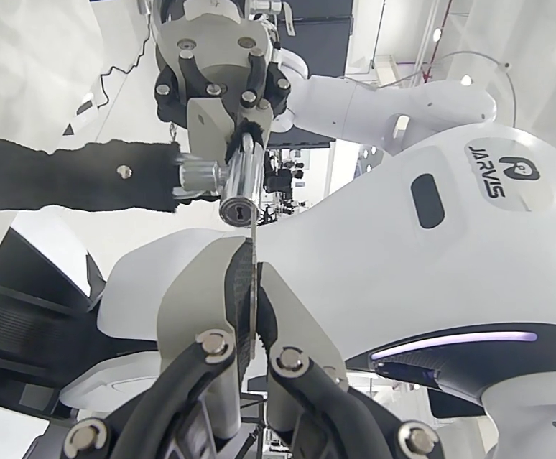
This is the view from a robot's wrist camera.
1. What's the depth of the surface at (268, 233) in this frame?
46.1 centimetres from the camera.
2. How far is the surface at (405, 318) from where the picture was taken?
31.7 centimetres or so.
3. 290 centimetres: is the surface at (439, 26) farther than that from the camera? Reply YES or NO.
YES
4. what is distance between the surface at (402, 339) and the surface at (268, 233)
Roughly 21.4 centimetres.
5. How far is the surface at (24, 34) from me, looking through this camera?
That's 36.1 centimetres.
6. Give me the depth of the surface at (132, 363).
Looks like 47.9 centimetres.
